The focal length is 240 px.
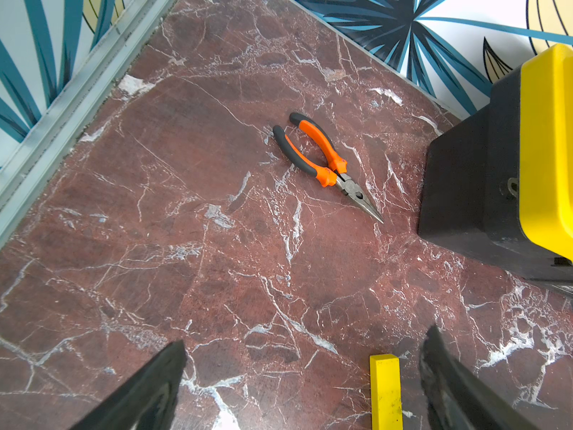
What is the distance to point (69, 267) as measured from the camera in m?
0.22

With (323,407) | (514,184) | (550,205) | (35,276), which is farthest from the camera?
(323,407)

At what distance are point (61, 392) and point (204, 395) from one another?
108 millimetres

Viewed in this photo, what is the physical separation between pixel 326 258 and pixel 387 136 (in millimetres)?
187

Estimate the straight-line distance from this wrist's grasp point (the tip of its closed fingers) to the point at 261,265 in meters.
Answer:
0.17

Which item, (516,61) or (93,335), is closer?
(93,335)

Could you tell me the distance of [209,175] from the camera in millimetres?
261

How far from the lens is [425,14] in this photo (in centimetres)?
30.3

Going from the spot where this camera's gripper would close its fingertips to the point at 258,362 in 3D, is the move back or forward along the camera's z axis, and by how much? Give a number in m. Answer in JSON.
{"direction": "forward", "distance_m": 0.145}

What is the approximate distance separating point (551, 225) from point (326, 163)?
0.21 meters

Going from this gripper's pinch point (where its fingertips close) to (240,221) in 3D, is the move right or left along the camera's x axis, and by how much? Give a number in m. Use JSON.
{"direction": "left", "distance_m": 0.055}

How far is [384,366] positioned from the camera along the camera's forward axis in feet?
0.84

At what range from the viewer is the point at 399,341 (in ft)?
0.92

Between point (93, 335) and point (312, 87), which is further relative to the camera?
point (312, 87)

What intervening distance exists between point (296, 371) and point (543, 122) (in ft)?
1.01

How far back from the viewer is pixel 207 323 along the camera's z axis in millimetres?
236

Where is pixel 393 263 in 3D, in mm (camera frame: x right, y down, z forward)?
(136, 58, 297)

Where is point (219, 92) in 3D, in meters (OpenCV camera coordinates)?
(-0.075, -0.132, 0.280)

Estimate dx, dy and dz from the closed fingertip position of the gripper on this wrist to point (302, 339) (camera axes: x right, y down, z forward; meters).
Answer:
(0.012, 0.073, 0.159)

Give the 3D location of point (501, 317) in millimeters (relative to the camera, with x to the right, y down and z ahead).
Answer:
(308, 138, 326)

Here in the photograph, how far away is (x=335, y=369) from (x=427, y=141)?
0.32m

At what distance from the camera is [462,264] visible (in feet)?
1.06

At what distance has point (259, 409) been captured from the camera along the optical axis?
234mm

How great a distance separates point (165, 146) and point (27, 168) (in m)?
0.14

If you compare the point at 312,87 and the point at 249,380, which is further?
the point at 312,87

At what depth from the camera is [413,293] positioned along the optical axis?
297mm

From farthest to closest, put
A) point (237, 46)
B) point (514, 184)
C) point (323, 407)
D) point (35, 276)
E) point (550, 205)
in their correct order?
point (237, 46)
point (323, 407)
point (35, 276)
point (514, 184)
point (550, 205)
